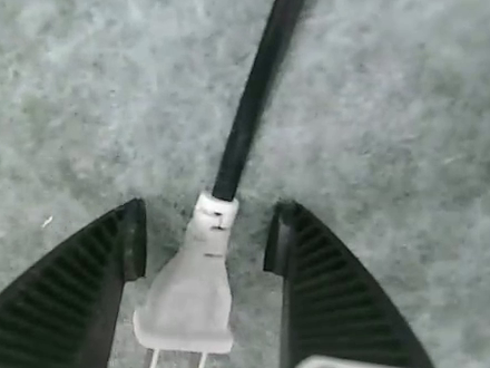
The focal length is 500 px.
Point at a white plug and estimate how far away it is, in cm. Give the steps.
Location: (183, 317)
Edge pixels: (149, 290), (229, 293)
Size in the image = sqrt((229 - 149)^2 + (293 - 290)^2) = 80 px
Actual size: about 1.9 cm
Depth = focal length * actual size / size in the image = 500 * 1.9 / 80 = 11.9 cm
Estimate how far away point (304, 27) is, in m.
0.10
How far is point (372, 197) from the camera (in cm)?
11.4
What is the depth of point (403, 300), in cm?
12.7
